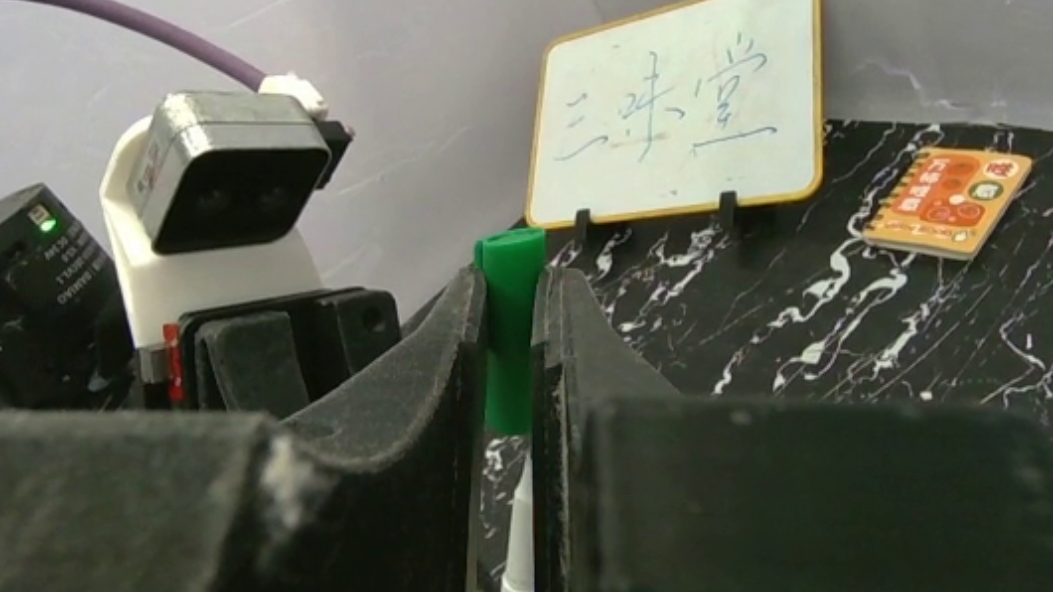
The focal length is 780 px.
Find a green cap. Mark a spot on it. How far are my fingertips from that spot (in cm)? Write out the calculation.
Where the fingertips would meet: pixel (519, 284), depth ~ 14.9 cm
Green cap: pixel (513, 257), depth ~ 14.2 cm
Forward = object depth - fingertip depth = 14.2 - 14.9 = -0.7 cm
Right of the fingertips ~ -0.1 cm
Down from the fingertips ~ -0.6 cm
Total distance = sqrt(forward**2 + right**2 + down**2) = sqrt((-0.7)**2 + (-0.1)**2 + (-0.6)**2) = 0.9 cm
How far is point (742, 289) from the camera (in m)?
0.590
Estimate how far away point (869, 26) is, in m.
0.665
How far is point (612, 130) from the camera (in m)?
0.745
